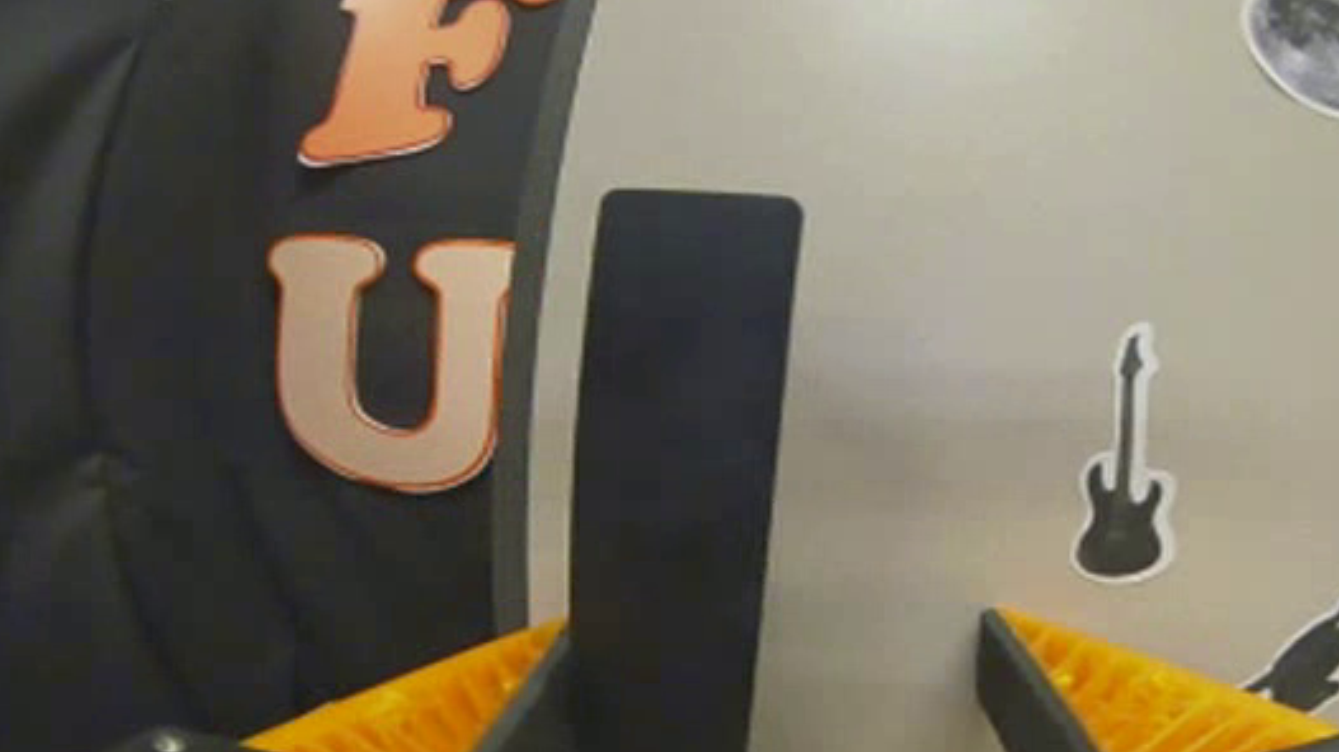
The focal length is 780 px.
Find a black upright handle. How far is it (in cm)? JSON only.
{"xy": [682, 501], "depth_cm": 12.4}
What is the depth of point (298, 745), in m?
0.078
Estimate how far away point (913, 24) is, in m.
0.157
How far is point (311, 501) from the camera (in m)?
0.523
